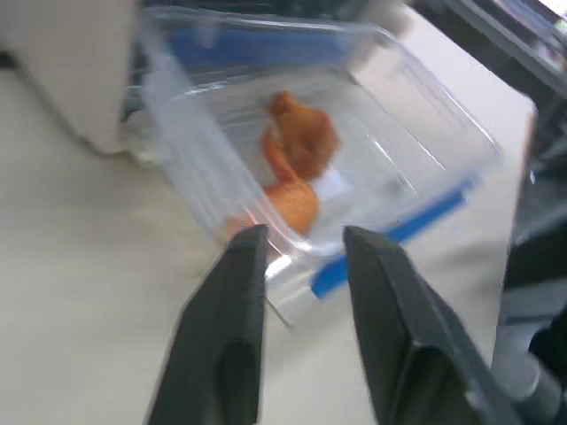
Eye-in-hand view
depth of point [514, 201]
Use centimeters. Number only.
36.4
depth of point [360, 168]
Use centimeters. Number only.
28.8
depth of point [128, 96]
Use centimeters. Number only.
17.6
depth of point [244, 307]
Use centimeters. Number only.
6.3
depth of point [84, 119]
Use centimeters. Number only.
18.9
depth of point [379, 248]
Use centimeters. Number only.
7.7
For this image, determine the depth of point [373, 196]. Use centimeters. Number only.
27.9
